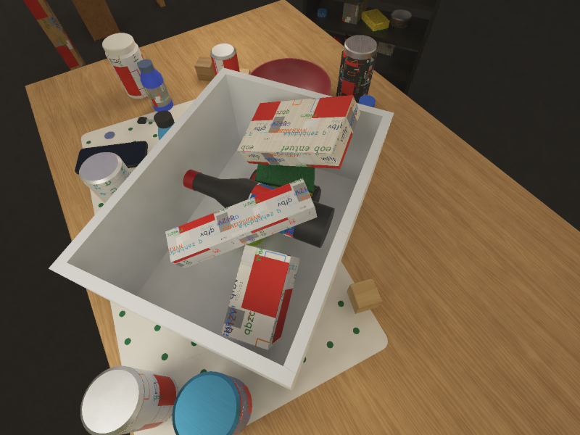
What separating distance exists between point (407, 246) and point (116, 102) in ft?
2.43

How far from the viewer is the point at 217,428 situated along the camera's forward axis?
32.1 cm

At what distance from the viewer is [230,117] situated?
589 mm

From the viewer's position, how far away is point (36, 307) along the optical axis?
1163 mm

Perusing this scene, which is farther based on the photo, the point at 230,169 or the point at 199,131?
the point at 230,169

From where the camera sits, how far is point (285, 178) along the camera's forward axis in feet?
1.60

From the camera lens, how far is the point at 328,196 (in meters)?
0.59

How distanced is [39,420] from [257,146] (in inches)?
46.42

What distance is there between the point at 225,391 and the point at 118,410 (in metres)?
0.11

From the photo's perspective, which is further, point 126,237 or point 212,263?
point 212,263

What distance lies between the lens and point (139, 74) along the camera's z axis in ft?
2.30

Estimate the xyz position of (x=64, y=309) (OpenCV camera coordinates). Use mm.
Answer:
(-849, 345, 1158)

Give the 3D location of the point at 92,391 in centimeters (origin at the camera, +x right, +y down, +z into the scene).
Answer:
(-21.2, 18.6, 33.0)

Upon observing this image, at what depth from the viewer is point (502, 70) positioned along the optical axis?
1837mm

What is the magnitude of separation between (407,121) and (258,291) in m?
0.53

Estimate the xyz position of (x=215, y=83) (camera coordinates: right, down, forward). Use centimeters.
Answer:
(-12.4, -22.3, 51.3)

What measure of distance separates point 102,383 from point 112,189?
0.29 meters

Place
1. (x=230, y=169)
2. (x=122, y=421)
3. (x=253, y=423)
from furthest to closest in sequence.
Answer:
(x=230, y=169) → (x=253, y=423) → (x=122, y=421)

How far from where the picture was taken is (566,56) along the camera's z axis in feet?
6.23

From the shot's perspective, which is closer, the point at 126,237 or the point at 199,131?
the point at 126,237

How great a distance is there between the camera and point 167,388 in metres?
0.40

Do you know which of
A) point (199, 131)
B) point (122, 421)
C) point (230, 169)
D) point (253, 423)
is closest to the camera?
point (122, 421)

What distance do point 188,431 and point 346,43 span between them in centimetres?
67.6
